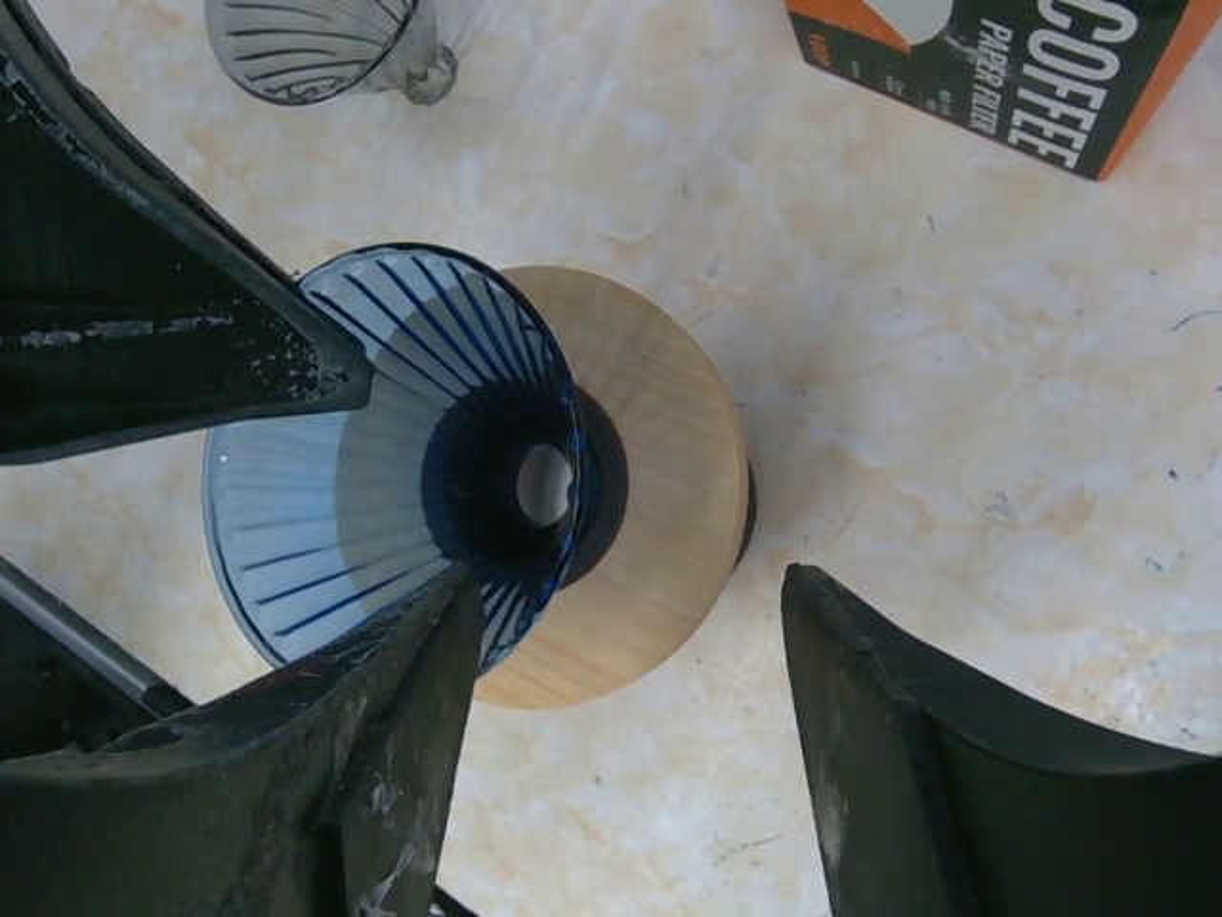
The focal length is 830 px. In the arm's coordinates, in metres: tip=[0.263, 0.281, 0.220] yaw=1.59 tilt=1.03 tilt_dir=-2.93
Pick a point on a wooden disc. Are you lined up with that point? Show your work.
Wooden disc: at (625, 616)
Spot straight below the gripper: (713, 576)
Gap right in the picture ≈ -0.023 m
Gap up in the picture ≈ -0.011 m
Picture right, in the arm's axes = (cos(yaw), sin(yaw)) = (cos(1.59), sin(1.59)) = (-0.019, 1.000)
Picture up, in the arm's axes = (-sin(yaw), cos(yaw)) = (-1.000, -0.019)
Move = gap right · picture right + gap up · picture up = -0.023 · (-0.019, 1.000) + (-0.011) · (-1.000, -0.019) = (0.011, -0.023) m
Target = tip + move = (0.263, 0.281) + (0.011, -0.023) = (0.274, 0.258) m
Length of the move = √(0.011² + (-0.023)²) = 0.025 m
Lined up (within 0.02 m)? 0.025 ≥ 0.02, so no
